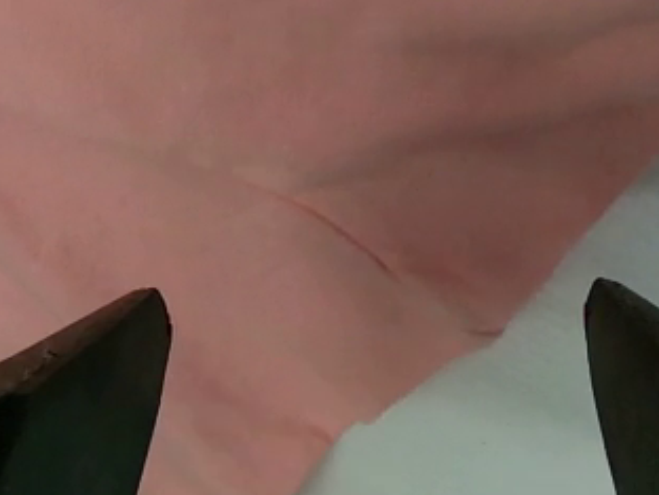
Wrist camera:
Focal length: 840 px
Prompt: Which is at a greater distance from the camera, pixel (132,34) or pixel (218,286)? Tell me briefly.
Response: Pixel (218,286).

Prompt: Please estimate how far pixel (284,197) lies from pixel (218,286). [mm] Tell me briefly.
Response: Roughly 36 millimetres.

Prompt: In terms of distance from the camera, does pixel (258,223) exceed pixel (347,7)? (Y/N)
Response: Y.

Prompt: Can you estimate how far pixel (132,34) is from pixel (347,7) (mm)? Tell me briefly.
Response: Approximately 50 millimetres.

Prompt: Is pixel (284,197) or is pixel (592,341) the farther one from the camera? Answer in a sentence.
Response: Pixel (284,197) is the farther one.

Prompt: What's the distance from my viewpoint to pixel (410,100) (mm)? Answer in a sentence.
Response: Its depth is about 167 millimetres.

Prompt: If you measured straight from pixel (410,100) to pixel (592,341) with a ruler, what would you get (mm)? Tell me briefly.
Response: roughly 59 millimetres

